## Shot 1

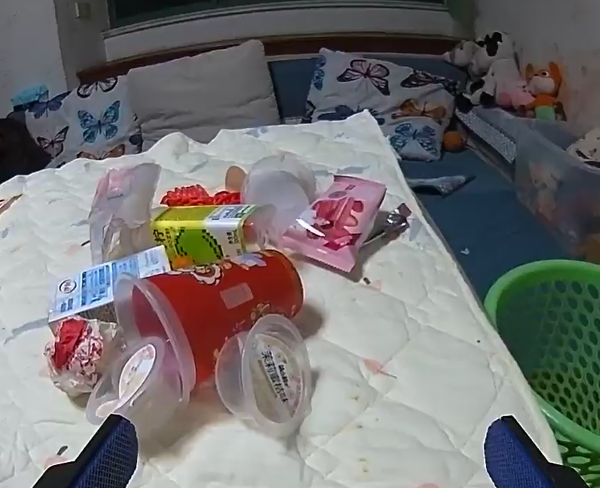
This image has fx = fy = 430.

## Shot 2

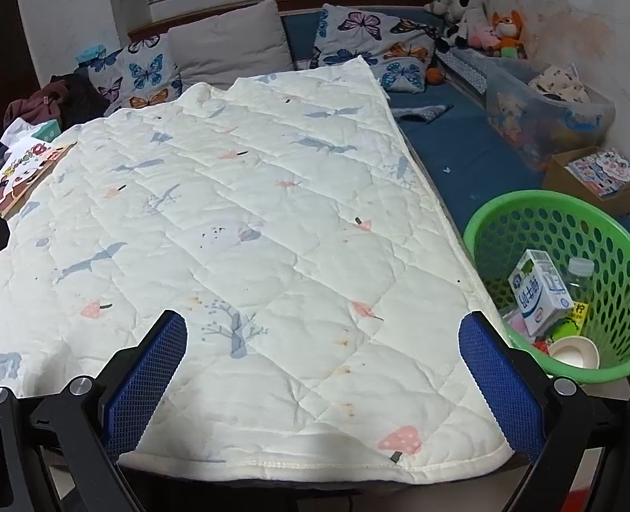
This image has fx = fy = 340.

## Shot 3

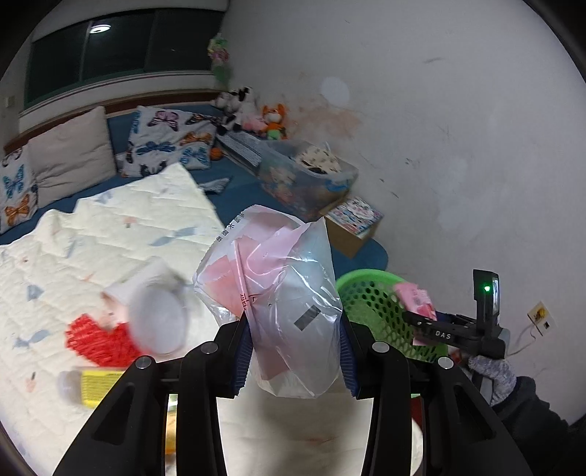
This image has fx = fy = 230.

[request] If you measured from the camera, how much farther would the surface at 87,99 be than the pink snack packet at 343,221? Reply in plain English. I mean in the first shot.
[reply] Along the optical axis, the surface at 87,99 is offset behind the pink snack packet at 343,221 by 1272 millimeters.
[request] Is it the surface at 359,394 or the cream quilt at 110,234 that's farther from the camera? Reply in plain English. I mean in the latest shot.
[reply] Depth comparison of the surface at 359,394 and the cream quilt at 110,234: the farther is the cream quilt at 110,234.
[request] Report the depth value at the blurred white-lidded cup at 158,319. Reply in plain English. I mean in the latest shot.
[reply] The estimated depth of the blurred white-lidded cup at 158,319 from the camera is 201 millimeters.
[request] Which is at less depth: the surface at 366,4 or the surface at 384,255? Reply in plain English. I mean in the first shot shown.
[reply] In the comparison between the surface at 366,4 and the surface at 384,255, the closer to the camera is the surface at 384,255.
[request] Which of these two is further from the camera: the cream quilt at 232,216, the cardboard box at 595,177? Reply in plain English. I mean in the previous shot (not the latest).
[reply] Of the cream quilt at 232,216 and the cardboard box at 595,177, the one sitting further away is the cardboard box.
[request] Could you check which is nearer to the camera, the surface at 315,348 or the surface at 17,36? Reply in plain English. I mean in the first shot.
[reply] In the comparison between the surface at 315,348 and the surface at 17,36, the closer to the camera is the surface at 315,348.
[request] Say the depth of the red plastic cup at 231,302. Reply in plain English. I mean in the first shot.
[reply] The red plastic cup at 231,302 lies at roughly 257 millimeters from the camera.
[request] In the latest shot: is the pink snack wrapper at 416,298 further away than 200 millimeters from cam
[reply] Yes.
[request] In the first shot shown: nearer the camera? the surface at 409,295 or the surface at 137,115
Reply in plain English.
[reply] Out of the surface at 409,295 and the surface at 137,115, closest to the camera is the surface at 409,295.
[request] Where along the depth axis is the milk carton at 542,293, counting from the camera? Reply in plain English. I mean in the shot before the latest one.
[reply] The milk carton at 542,293 is at a depth of 359 millimeters.
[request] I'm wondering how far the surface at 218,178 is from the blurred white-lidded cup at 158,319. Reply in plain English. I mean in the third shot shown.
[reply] The vector from the blurred white-lidded cup at 158,319 to the surface at 218,178 has a length of 1091 millimeters.
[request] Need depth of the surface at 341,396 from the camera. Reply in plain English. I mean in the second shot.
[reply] The surface at 341,396 sits 207 millimeters from the camera.
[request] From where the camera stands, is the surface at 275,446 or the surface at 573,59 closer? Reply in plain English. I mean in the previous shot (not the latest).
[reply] Weighing the surface at 275,446 against the surface at 573,59 for camera distance, the nearer is the surface at 275,446.
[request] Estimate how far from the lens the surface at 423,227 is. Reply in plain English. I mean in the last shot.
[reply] The surface at 423,227 has a depth from the camera of 849 millimeters.
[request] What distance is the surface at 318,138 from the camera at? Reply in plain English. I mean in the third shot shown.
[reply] The surface at 318,138 sits 1112 millimeters from the camera.
